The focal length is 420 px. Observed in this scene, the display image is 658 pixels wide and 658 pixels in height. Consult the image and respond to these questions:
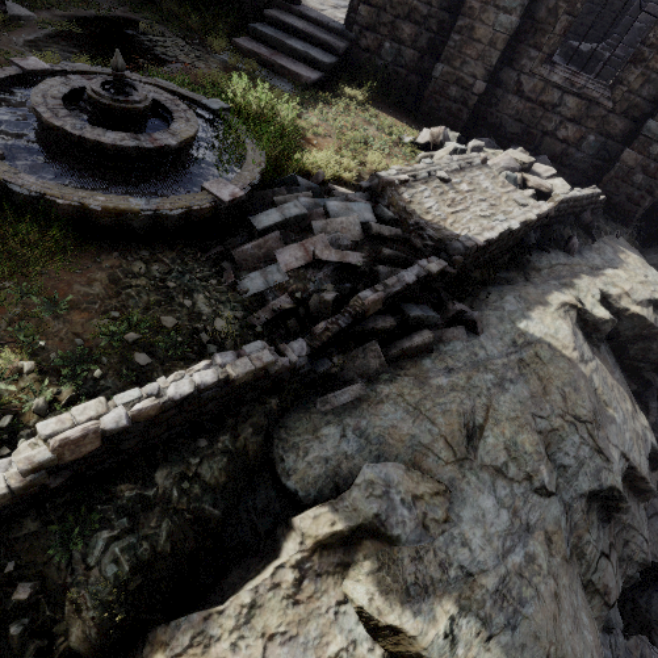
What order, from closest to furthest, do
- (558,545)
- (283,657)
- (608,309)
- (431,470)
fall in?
1. (283,657)
2. (431,470)
3. (558,545)
4. (608,309)

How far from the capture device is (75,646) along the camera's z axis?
9.21ft

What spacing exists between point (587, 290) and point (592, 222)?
8.05 ft

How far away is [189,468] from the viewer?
3543 millimetres

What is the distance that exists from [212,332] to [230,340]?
22cm

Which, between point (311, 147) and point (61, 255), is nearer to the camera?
point (61, 255)

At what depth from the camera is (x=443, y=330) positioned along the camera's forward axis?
590cm

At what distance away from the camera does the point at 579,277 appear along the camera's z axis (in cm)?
861

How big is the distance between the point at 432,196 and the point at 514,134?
6.01 m

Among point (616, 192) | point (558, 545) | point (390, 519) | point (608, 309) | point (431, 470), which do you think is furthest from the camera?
point (616, 192)

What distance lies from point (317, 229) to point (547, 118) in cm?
865

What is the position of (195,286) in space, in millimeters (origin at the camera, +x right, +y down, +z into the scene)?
(-1594, -491, 4914)

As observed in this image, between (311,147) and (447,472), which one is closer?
(447,472)

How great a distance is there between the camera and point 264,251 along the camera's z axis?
534cm

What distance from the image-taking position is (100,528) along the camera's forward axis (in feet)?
10.0

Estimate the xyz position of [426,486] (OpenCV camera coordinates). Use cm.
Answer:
(92, 151, 403)

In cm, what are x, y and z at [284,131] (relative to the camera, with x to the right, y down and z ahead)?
(-86, -367, 791)

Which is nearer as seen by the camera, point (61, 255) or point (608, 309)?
point (61, 255)

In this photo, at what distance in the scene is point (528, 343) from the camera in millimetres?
6451

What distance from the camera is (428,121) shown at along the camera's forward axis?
11.7 metres

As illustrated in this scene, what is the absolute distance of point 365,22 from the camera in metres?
11.3

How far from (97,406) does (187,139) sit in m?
4.26

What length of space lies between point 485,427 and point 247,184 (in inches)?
174
